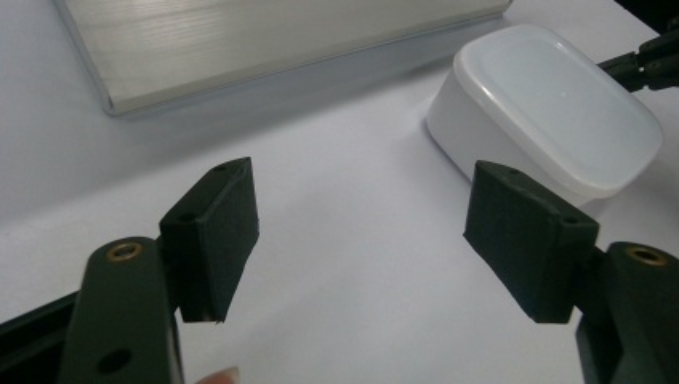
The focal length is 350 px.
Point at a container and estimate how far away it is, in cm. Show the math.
Pixel: (530, 111)
Endpoints: (455, 57), (616, 191)
Apparent span = sqrt((616 - 455)^2 + (191 - 57)^2) = 209 px
Real span: about 11.6 cm
Distance from the camera = focal length * real span / apparent span = 350 * 11.6 / 209 = 19.4 cm
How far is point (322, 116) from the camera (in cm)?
24.8
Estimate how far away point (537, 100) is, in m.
0.208
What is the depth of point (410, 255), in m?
0.209
